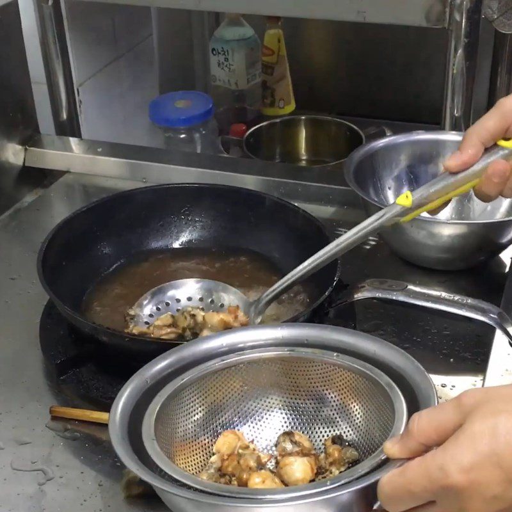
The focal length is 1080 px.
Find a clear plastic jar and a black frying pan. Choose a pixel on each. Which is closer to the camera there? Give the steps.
Clear plastic jar: at (186, 121), depth: about 145.1 cm
Black frying pan: at (168, 230), depth: about 118.9 cm
Compare the depths: 118.9 < 145.1
Answer: black frying pan
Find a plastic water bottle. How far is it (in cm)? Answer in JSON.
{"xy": [235, 64], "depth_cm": 151.9}
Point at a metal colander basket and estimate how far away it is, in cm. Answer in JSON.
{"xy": [272, 413], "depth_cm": 94.4}
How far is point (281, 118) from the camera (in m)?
1.531
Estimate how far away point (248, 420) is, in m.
0.944
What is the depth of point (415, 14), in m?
1.130
